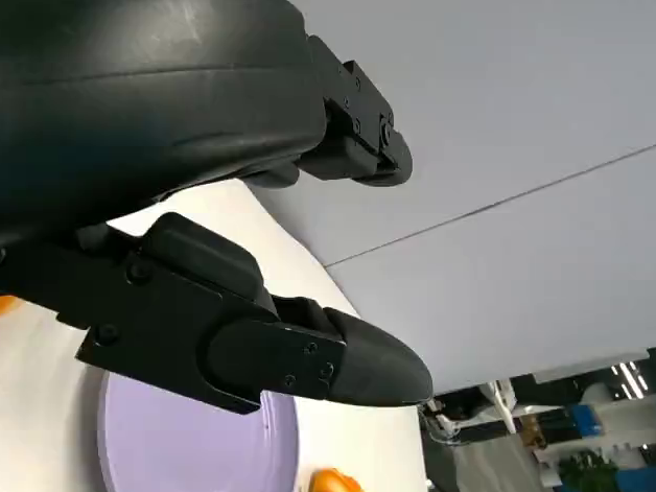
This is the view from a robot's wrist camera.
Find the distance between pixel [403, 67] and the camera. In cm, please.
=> Around 39.2 cm.
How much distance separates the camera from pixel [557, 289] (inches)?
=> Around 19.0 in.
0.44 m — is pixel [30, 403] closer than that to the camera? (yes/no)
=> Yes.
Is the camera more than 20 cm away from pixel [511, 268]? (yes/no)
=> Yes.
